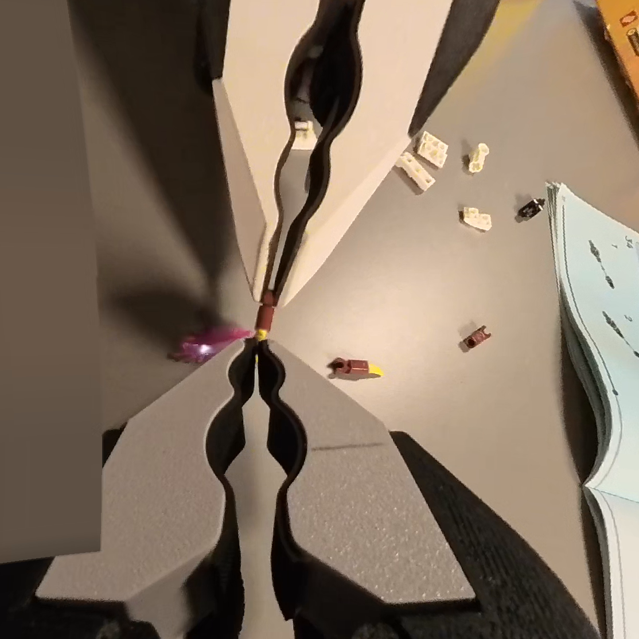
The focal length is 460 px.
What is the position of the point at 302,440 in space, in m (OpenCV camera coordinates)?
(-0.004, 0.026, 0.092)

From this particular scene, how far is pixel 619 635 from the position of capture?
0.184 meters

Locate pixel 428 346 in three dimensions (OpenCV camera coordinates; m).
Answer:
(0.045, 0.015, 0.212)

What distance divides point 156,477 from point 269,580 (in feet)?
0.251

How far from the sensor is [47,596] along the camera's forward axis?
0.182 feet

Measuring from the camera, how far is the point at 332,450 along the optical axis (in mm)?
89

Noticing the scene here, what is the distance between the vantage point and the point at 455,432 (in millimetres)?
196

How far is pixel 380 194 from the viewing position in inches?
9.58

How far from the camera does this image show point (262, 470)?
5.81 inches

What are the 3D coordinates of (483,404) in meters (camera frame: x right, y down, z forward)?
(0.070, 0.041, 0.212)

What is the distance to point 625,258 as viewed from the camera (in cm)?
32.9

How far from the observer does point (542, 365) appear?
0.243m

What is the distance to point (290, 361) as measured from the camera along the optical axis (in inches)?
4.73
